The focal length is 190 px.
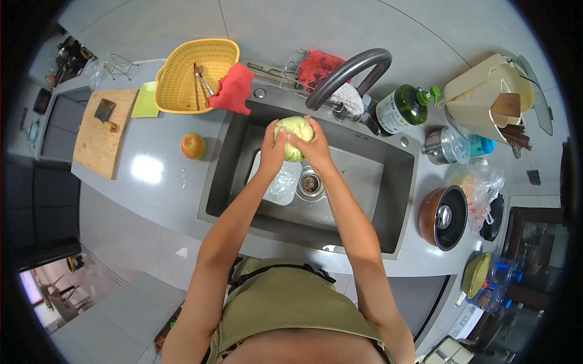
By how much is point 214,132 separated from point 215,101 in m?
0.12

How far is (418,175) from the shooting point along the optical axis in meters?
0.55

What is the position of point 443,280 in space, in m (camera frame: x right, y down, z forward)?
(0.820, 0.518, 0.639)

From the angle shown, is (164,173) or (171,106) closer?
(171,106)

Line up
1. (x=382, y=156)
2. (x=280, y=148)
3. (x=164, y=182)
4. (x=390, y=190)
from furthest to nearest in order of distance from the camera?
(x=382, y=156) > (x=390, y=190) > (x=164, y=182) > (x=280, y=148)

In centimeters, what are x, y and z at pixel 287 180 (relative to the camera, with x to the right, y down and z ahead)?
(-1.2, -1.4, 69.0)

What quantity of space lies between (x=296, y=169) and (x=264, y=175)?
320mm

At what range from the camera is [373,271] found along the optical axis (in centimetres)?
29.9

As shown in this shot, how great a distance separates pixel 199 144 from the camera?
1.470ft

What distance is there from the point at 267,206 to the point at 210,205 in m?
0.24

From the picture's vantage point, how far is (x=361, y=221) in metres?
0.35

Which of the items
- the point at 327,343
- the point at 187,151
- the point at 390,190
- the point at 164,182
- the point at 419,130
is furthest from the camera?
the point at 390,190

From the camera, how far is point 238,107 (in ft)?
1.47

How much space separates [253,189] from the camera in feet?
1.20

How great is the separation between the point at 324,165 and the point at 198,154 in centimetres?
33.2

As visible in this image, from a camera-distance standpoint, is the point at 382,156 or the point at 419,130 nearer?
the point at 419,130

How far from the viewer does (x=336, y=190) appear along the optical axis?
1.232 ft

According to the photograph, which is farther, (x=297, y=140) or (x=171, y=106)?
(x=171, y=106)

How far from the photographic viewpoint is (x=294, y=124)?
15.99 inches

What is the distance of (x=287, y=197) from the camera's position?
0.68 metres

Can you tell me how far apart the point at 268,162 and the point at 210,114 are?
27.8 centimetres

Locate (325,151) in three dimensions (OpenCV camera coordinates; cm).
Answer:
(7.6, -7.0, 39.4)

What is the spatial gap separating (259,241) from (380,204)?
1.678 feet
